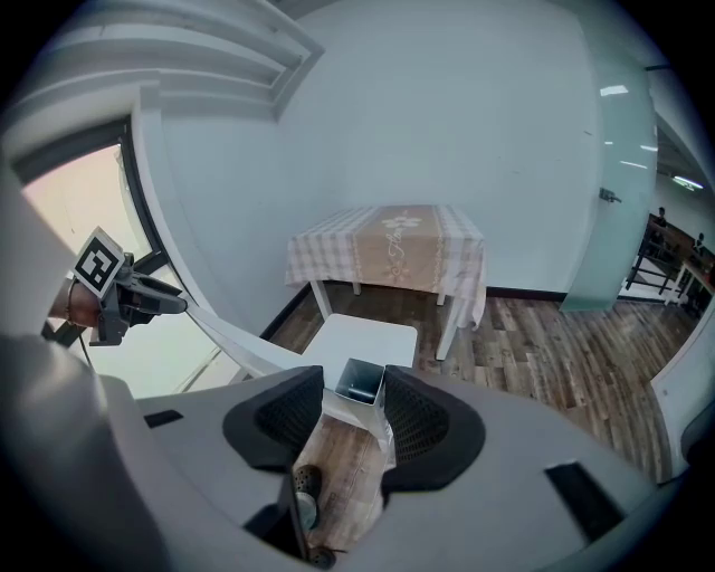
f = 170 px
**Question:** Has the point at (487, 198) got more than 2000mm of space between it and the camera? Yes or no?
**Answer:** No

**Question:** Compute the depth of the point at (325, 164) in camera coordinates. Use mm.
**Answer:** 1109

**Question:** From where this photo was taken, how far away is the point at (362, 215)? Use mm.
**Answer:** 918

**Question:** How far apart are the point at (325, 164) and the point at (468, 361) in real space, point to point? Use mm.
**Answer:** 1657

